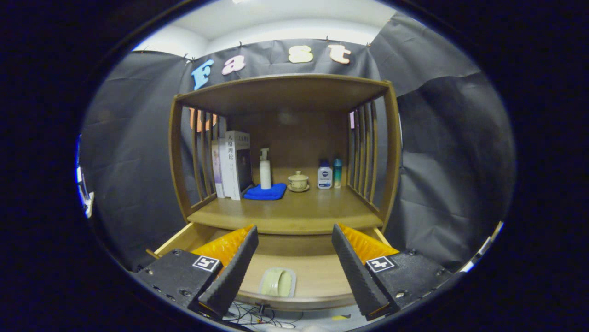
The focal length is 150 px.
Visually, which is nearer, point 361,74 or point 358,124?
point 358,124

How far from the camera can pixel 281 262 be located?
0.307 metres

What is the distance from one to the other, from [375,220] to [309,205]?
0.681 feet

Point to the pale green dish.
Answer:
[277, 282]

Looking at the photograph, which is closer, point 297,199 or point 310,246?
point 310,246

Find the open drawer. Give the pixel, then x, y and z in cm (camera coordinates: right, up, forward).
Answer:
(317,272), at (4.5, -28.3, 26.4)

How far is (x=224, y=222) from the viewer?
327 millimetres

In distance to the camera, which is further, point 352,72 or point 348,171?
point 352,72

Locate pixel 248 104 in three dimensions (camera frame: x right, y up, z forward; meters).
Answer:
(-0.165, 0.241, 0.427)

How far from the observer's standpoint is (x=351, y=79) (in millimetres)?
246

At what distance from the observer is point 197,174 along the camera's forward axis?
388 millimetres

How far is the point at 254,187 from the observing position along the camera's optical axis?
617 mm

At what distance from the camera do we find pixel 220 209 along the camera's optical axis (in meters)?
0.399

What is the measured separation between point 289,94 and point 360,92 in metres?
0.192

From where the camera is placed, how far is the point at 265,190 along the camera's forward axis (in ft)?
1.837

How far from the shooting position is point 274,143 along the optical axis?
0.616 m

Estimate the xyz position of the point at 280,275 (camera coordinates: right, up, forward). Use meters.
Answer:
(-0.044, -0.286, 0.252)

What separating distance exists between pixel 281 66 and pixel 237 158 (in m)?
0.913

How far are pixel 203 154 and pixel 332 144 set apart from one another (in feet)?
1.655
